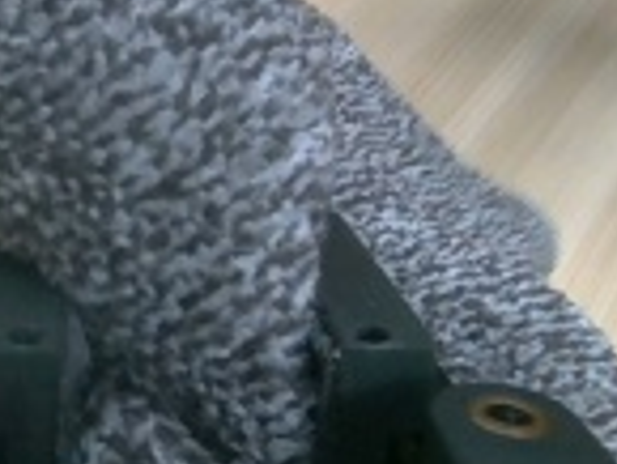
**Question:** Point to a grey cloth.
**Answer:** (23,104)

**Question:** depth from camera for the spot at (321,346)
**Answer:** The camera sees the spot at (321,346) at a depth of 7.8 cm.

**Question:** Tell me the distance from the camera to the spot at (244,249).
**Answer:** From where the picture was taken, the spot at (244,249) is about 7.7 cm away.

